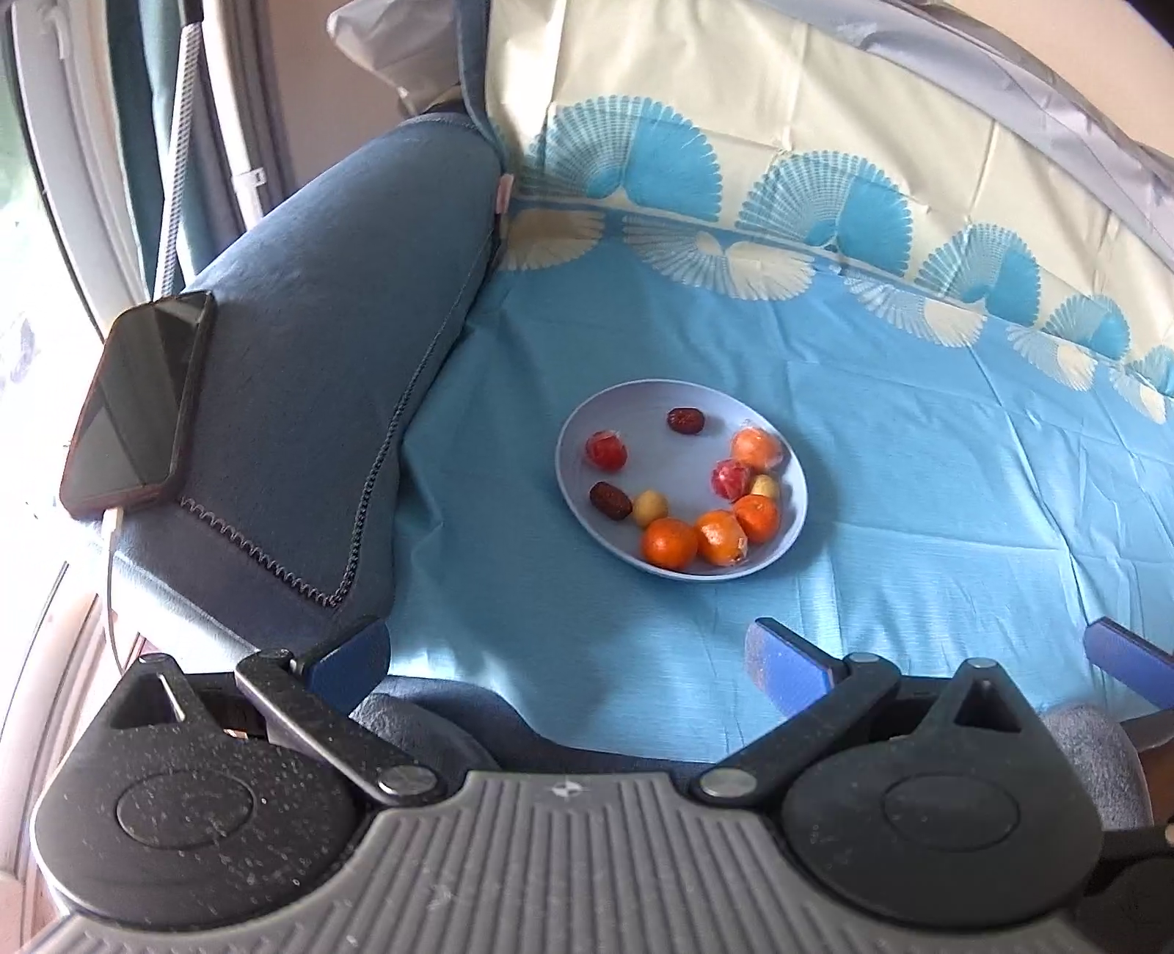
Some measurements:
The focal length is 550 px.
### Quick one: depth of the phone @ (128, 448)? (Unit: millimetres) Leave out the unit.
201

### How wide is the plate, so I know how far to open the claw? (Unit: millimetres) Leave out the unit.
198

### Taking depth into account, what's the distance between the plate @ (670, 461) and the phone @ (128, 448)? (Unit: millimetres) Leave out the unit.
378

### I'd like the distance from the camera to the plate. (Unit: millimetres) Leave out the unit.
437

